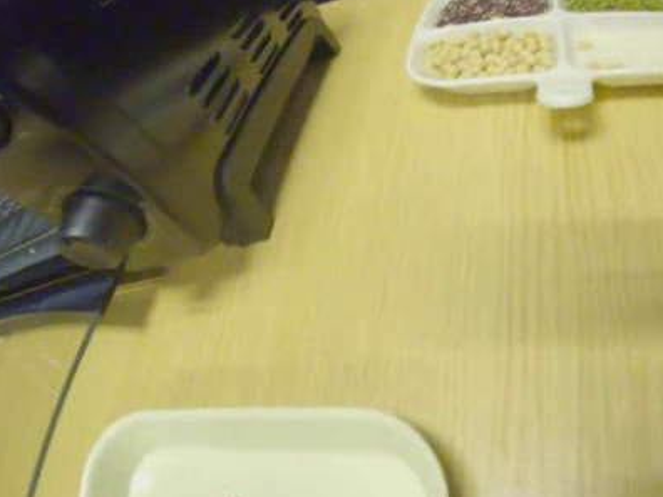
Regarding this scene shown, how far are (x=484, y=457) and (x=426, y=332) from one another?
0.05 metres

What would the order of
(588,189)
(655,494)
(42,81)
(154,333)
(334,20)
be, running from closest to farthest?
(655,494)
(42,81)
(588,189)
(154,333)
(334,20)

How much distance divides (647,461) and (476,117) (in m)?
0.19

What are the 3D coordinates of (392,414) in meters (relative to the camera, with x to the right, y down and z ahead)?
(0.019, 0.060, 0.166)

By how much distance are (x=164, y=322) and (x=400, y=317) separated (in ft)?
0.40

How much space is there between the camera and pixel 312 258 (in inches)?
9.03

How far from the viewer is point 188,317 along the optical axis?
24.4cm

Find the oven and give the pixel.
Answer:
[141,0]

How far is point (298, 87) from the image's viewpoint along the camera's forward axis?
315 millimetres

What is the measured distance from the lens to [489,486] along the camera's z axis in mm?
137

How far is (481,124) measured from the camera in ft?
0.79

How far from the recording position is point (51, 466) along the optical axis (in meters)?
0.23

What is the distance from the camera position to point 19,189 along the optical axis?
7.55 inches

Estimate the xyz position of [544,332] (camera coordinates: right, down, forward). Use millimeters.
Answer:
(67, 28, 161)

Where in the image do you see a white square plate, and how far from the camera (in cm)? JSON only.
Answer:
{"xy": [265, 429], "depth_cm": 17.3}

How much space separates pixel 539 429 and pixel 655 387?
3.8 cm

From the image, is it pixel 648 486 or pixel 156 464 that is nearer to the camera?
pixel 648 486

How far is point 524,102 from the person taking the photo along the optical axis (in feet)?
0.78

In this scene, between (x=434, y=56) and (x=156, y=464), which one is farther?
(x=434, y=56)
